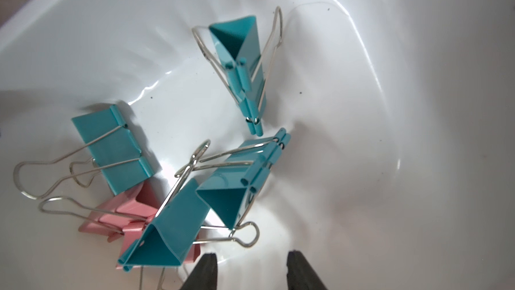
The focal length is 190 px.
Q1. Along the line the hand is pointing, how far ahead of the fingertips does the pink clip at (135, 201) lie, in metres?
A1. In the pointing direction, the distance still to close between the jaws and the pink clip at (135, 201) is 0.038 m.

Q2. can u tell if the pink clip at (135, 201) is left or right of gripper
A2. The lateral correction needed for the pink clip at (135, 201) is to the left.

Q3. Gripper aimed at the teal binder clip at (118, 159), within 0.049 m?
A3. No.

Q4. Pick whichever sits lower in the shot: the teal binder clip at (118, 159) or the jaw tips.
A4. In the shot, the jaw tips appear lower than the teal binder clip at (118, 159).

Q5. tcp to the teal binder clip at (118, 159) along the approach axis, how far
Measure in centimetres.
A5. The forward offset of the teal binder clip at (118, 159) from the gripper's fingertips along the approach axis is 5.0 cm.

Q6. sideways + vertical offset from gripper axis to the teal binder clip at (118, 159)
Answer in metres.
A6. The alignment correction needed for the teal binder clip at (118, 159) in the end effector's frame is 0.088 m to the left and 0.030 m up.

